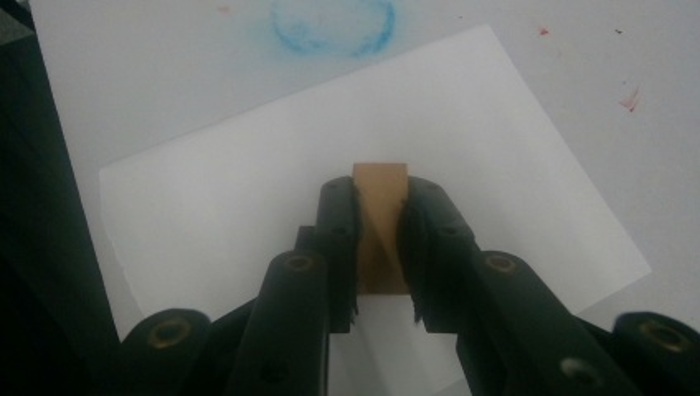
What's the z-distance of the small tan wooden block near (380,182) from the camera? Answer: About 3.8 inches.
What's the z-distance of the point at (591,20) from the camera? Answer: About 5.8 inches.
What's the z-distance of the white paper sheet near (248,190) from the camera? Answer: About 4.7 inches.
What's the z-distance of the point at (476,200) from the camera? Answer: About 4.8 inches.
